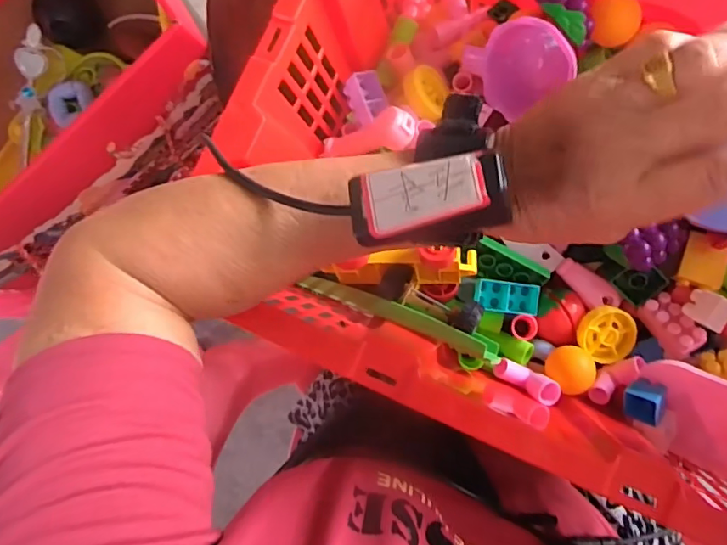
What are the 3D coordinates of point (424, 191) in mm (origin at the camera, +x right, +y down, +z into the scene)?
(26, -34, 219)

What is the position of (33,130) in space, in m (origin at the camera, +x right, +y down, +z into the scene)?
(-0.394, -0.170, 0.642)

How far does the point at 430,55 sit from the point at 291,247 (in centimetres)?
27.3

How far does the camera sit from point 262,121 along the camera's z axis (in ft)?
1.106

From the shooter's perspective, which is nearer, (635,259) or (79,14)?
(635,259)

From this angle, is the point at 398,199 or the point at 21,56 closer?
the point at 398,199

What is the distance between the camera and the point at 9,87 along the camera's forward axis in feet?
2.248

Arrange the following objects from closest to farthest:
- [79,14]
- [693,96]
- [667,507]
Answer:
1. [693,96]
2. [667,507]
3. [79,14]

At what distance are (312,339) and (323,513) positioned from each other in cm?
9.4

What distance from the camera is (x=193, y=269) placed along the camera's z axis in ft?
0.853

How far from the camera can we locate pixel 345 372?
12.20 inches

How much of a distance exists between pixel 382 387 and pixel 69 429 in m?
0.159

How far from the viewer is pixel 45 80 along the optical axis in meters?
0.635

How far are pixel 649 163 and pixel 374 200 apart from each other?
0.111 m

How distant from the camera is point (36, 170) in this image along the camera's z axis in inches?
20.17

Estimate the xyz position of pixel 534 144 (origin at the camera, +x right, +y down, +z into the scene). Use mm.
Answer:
(78, -58, 234)

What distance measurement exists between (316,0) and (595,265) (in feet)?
0.954

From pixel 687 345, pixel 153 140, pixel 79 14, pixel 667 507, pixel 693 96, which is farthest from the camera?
pixel 79 14

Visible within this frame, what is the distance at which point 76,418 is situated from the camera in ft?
0.681

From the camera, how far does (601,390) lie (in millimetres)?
381

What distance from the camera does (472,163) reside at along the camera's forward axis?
0.681 ft

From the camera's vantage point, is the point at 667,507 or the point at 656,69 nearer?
the point at 656,69

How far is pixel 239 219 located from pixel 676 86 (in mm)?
199
